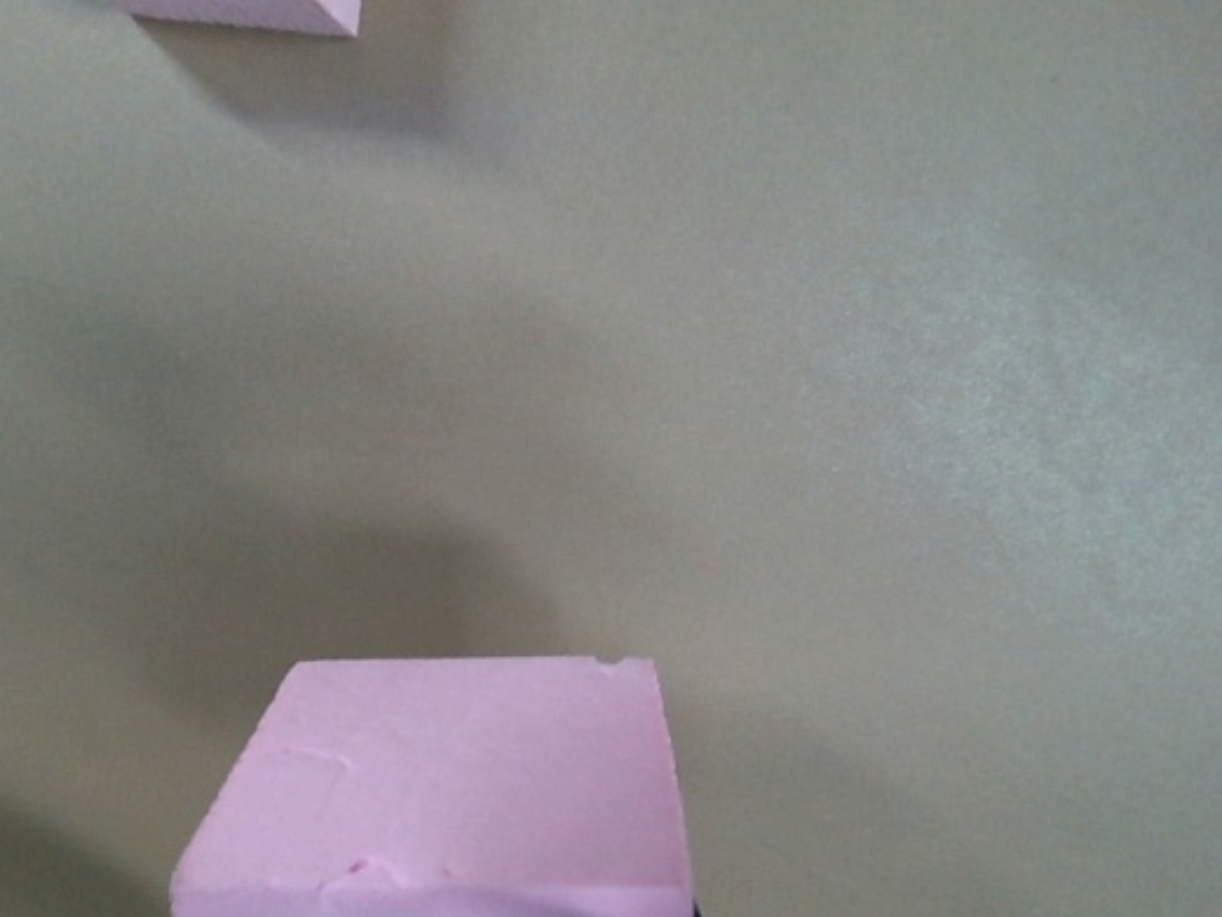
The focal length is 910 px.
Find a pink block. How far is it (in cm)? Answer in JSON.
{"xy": [432, 890], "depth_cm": 10.6}
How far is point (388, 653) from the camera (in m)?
0.250
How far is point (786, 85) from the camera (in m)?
0.205
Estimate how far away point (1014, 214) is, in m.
0.204
